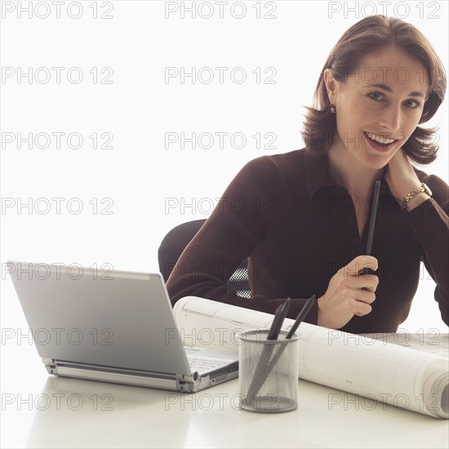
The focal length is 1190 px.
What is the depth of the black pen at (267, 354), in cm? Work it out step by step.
Edges: (287, 299), (252, 398)
Real span parallel to the image plane ≈ 14.4 cm
Apparent span = √((287 - 252)² + (398 - 299)²) = 105 px
Distance = focal length × real span / apparent span = 1190 × 14.4 / 105 = 163.2 cm
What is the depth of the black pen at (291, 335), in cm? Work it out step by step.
Edges: (314, 295), (267, 372)
Real span parallel to the image plane ≈ 12.4 cm
Apparent span = √((314 - 267)² + (372 - 295)²) = 90 px
Distance = focal length × real span / apparent span = 1190 × 12.4 / 90 = 164.0 cm
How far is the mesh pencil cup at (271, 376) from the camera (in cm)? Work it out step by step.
Edges: (267, 329), (267, 413)
Real span parallel to the image plane ≈ 11.5 cm
Apparent span = 413 - 329 = 84 px
Distance = focal length × real span / apparent span = 1190 × 11.5 / 84 = 162.9 cm
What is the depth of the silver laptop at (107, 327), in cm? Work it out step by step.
Edges: (30, 334), (237, 358)
Real span parallel to the image plane ≈ 30.5 cm
Apparent span = √((237 - 30)² + (358 - 334)²) = 208 px
Distance = focal length × real span / apparent span = 1190 × 30.5 / 208 = 174.5 cm
